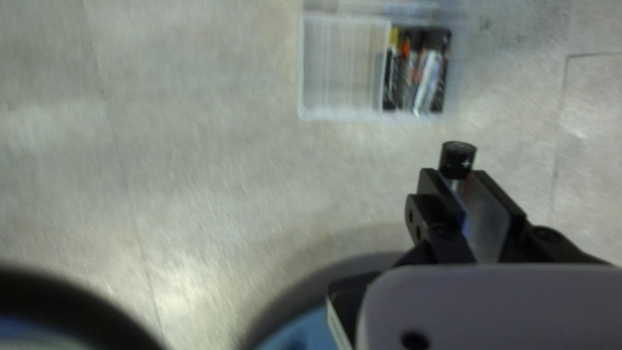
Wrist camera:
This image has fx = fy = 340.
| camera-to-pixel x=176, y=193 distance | 23.0 cm |
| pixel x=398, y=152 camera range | 24.0 cm |
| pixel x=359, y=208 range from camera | 24.8 cm |
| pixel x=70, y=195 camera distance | 22.3 cm |
